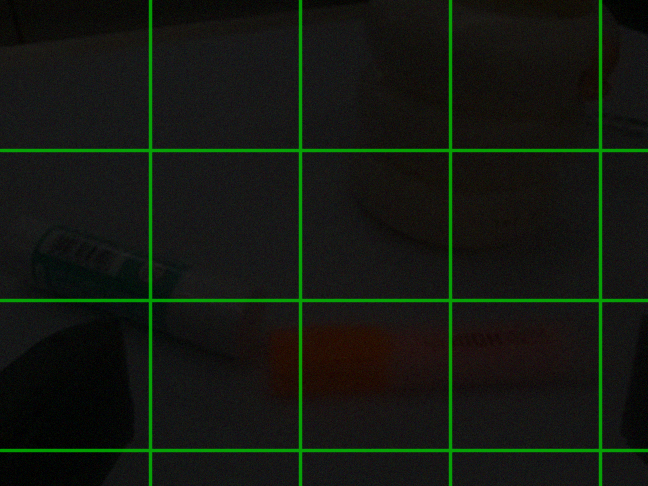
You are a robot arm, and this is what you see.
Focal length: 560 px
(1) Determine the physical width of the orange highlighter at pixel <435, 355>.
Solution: Looks like 21 mm.
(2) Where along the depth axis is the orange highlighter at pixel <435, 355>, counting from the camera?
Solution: Somewhere near 187 mm.
